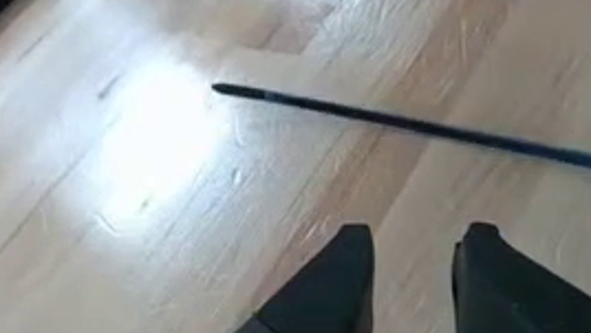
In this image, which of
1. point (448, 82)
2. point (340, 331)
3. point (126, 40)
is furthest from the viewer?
point (126, 40)

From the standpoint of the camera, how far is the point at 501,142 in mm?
231

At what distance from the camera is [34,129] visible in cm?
40.0

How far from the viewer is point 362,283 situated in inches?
3.35

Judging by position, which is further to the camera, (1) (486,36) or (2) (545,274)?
(1) (486,36)

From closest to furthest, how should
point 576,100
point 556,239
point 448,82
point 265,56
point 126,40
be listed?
point 556,239 < point 576,100 < point 448,82 < point 265,56 < point 126,40

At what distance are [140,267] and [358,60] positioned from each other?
4.74 inches

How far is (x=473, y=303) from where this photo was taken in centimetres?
8.9

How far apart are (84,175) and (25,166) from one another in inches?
2.07

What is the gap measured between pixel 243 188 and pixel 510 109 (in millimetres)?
106

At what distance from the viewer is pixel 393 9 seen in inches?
12.05

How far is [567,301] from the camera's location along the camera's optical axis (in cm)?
7.8

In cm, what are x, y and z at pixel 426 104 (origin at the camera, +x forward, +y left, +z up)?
(26.0, -4.8, 2.3)

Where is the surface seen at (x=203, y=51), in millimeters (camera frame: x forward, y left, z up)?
(362, 45, 58)

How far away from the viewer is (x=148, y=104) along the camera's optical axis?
0.355m

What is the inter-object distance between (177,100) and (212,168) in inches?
2.42

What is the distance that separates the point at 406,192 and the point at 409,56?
0.225 ft

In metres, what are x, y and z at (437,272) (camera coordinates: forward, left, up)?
(0.213, -0.043, -0.032)

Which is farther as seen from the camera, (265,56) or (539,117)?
(265,56)

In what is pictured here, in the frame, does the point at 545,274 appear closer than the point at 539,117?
Yes

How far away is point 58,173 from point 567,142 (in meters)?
0.244

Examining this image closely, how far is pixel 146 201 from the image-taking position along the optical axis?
12.08 inches

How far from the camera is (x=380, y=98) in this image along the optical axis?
27.5 cm
